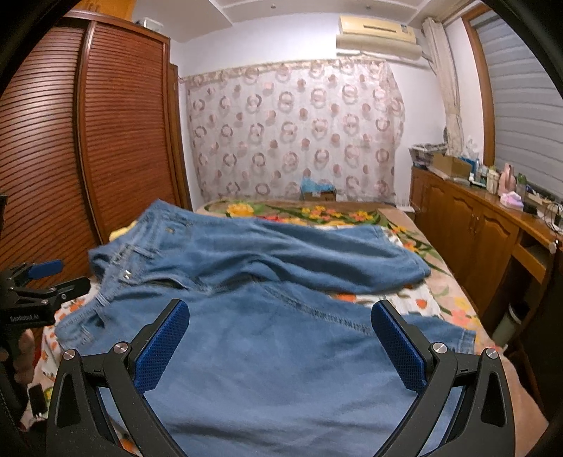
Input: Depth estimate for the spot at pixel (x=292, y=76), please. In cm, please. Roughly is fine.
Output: The spot at pixel (x=292, y=76) sits about 161 centimeters away.
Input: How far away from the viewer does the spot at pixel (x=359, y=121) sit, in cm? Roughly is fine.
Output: Looks like 169 centimeters.
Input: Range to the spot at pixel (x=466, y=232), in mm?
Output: Estimated at 1005 millimeters.
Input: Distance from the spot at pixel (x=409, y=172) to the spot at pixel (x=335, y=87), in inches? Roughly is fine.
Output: Approximately 42 inches.
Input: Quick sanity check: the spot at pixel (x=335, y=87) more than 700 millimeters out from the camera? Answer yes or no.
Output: yes
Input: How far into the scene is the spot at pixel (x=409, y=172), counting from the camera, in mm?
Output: Depth: 1801 millimeters.
